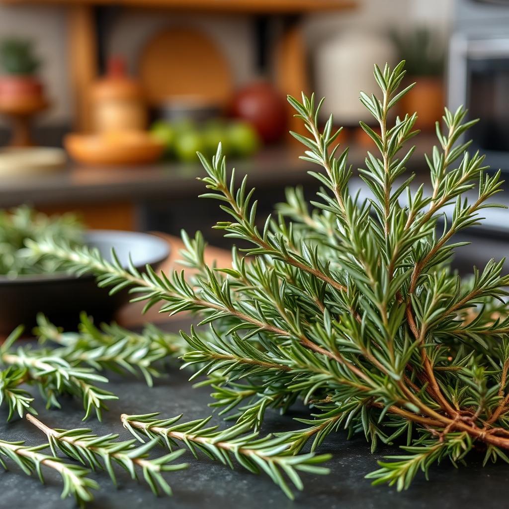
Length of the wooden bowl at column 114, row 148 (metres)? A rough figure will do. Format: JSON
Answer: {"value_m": 0.2}
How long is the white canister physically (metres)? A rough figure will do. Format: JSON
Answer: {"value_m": 0.2}
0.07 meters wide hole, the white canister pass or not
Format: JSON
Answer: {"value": false}
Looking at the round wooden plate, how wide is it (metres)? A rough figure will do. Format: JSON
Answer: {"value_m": 0.2}
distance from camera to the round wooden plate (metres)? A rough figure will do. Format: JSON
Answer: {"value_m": 2.7}
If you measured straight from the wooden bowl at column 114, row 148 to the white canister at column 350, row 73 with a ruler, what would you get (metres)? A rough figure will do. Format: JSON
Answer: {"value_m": 0.7}
